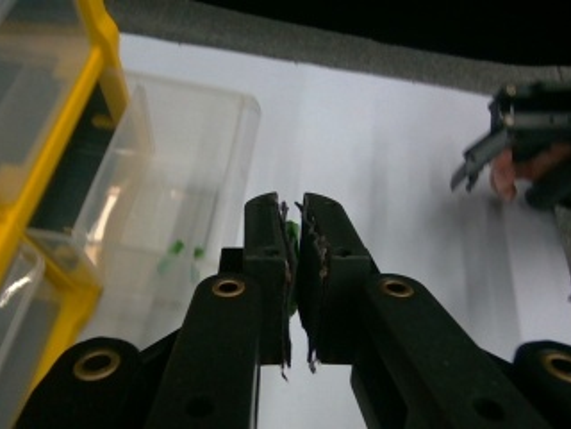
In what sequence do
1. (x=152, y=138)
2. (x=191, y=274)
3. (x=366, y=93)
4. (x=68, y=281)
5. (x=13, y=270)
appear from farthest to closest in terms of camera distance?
(x=366, y=93) → (x=152, y=138) → (x=68, y=281) → (x=191, y=274) → (x=13, y=270)

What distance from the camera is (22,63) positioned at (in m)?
0.158

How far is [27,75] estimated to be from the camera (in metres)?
0.163

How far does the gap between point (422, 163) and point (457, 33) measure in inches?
44.17

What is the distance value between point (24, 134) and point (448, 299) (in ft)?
0.982

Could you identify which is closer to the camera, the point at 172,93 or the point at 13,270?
the point at 13,270

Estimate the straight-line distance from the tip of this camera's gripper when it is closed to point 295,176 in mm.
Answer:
233

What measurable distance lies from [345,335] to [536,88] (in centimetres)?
23.9

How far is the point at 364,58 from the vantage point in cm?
130.5

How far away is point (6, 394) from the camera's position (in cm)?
19.1

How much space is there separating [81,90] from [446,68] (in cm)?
137.0

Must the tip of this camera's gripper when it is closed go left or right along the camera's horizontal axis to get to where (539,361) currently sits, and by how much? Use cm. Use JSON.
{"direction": "right", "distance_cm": 3.7}

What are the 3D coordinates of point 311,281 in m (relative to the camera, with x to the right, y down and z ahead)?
(0.006, 0.015, 0.086)

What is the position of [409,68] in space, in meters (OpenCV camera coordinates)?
(0.406, -0.480, 1.313)

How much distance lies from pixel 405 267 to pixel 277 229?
9.80 inches

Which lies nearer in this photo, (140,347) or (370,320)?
(370,320)

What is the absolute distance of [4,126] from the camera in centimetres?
15.3

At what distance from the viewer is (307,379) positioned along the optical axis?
26.3cm

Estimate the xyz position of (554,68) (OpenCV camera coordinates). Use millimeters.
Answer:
(872, -474, 1332)

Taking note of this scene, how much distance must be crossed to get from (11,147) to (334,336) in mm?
162

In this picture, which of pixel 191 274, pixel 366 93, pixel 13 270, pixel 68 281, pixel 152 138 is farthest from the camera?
pixel 366 93

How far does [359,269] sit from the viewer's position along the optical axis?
0.257 ft

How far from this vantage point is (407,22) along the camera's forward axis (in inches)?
49.53

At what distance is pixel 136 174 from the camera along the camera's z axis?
279 mm

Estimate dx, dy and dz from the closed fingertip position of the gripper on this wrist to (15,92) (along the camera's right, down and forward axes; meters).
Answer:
(-0.117, -0.060, 0.043)

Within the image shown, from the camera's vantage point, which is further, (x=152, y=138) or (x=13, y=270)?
(x=152, y=138)

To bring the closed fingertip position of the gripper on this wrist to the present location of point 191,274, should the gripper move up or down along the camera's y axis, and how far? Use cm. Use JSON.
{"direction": "down", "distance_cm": 2.5}
